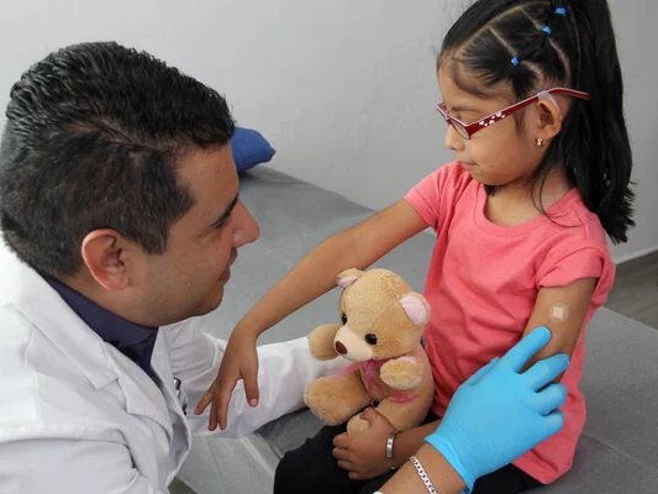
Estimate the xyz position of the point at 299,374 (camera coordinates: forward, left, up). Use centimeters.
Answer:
(120, 6, -24)

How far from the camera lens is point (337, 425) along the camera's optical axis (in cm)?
107

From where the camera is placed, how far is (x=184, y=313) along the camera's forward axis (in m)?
0.90

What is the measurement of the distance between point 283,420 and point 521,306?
0.51m

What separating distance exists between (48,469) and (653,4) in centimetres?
296

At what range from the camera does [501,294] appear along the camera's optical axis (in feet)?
3.12

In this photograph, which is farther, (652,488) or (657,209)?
(657,209)

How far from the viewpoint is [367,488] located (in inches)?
38.6

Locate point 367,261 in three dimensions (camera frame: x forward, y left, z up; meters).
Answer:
(1.14, -0.07, -0.03)

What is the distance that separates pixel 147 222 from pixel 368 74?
168 centimetres

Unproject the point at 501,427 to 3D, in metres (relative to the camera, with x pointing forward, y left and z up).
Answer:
(0.84, -0.23, -0.24)

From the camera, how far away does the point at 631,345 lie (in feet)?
4.48

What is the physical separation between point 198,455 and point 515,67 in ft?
3.80

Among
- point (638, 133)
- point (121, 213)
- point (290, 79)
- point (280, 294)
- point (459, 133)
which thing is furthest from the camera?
point (638, 133)

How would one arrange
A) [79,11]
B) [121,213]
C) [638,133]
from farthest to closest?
1. [638,133]
2. [79,11]
3. [121,213]

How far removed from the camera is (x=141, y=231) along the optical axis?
78 centimetres

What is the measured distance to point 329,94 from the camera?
2262 millimetres

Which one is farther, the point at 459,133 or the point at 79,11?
the point at 79,11

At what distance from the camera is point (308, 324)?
4.75 ft

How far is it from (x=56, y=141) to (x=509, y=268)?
0.63 meters

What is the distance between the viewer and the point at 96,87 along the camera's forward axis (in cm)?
74

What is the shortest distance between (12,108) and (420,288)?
0.99m
